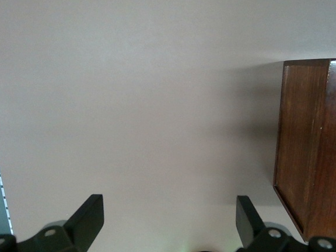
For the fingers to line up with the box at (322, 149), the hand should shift 25.0 centimetres right.
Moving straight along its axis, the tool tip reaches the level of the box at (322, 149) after 22.5 centimetres.
